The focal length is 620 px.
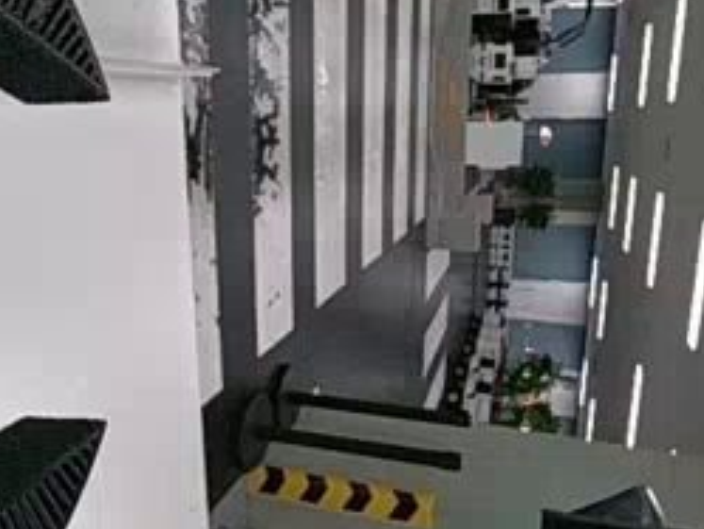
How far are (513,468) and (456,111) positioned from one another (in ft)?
17.452

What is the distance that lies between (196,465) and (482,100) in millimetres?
9530

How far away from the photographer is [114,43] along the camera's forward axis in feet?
1.664

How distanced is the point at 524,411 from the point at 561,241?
163.13 inches

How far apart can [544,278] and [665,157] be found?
17.600ft

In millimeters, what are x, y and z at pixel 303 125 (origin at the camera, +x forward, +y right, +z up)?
(2948, -234, 670)

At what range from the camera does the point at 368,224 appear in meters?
4.296

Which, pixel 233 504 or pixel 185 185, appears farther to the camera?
pixel 233 504

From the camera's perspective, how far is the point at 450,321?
9.433 metres

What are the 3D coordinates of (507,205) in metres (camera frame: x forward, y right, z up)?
(13.049, 3.257, 1.257)

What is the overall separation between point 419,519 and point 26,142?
2.326 meters

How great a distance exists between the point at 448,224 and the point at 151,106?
6.273 m

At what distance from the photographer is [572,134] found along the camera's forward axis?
41.035 ft

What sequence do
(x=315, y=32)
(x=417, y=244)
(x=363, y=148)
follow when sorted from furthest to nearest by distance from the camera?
(x=417, y=244) → (x=363, y=148) → (x=315, y=32)

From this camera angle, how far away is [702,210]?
19.906ft

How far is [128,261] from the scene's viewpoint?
1.763ft

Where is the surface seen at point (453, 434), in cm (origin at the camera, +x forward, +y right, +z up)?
(308.1, 50.4, -84.5)

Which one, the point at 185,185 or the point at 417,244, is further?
the point at 417,244

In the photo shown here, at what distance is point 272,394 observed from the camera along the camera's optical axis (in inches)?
111.31

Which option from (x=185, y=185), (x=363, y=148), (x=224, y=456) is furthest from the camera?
(x=363, y=148)

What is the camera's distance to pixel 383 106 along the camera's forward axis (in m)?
4.400

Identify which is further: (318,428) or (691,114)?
(691,114)

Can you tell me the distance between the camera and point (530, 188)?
507.68 inches
